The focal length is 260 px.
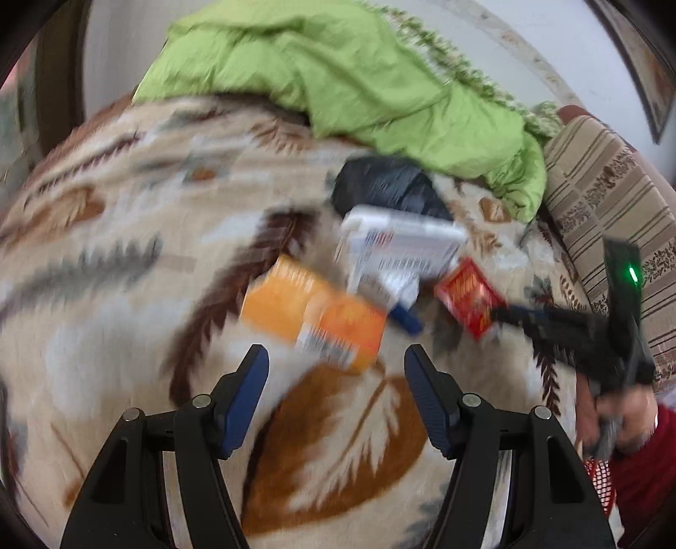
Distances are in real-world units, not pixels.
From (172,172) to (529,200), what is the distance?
741 mm

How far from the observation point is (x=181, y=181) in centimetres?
24.7

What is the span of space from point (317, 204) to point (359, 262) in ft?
0.440

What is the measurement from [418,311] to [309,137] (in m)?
0.346

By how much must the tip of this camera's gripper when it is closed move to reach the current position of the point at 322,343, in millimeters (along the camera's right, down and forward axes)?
(-10, 8, 45)

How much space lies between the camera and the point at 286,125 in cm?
40.2

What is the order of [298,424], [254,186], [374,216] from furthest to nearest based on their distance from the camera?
[254,186], [374,216], [298,424]

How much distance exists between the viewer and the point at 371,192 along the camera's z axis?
0.201 m

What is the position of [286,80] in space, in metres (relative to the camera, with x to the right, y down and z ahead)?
(-0.086, -0.340, 0.335)

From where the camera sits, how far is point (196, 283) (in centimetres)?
18.6

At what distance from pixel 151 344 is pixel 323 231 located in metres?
0.197

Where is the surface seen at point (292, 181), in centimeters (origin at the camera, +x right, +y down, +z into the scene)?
(-5.7, -12.6, 30.6)

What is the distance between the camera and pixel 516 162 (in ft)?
1.835

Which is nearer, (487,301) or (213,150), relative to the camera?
(487,301)

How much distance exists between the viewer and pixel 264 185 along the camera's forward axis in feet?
0.934

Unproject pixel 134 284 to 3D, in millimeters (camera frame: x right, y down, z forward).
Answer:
(-164, 3, 163)

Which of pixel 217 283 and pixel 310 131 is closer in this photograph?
pixel 217 283

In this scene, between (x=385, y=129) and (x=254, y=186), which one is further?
(x=385, y=129)

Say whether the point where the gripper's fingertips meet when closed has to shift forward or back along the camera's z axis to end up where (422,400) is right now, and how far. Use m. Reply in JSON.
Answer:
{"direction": "back", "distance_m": 0.041}

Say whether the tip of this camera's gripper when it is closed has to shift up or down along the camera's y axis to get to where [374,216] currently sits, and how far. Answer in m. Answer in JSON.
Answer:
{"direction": "up", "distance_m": 0.082}

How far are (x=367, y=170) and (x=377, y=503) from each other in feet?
0.828

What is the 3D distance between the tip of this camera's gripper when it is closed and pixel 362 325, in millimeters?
61

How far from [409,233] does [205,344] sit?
16.8cm

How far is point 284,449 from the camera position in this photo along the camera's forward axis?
13.5 cm

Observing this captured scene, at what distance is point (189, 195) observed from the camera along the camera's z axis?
23.6cm

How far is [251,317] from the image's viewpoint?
0.592 ft

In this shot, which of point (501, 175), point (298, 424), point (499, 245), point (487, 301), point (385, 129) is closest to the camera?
point (298, 424)
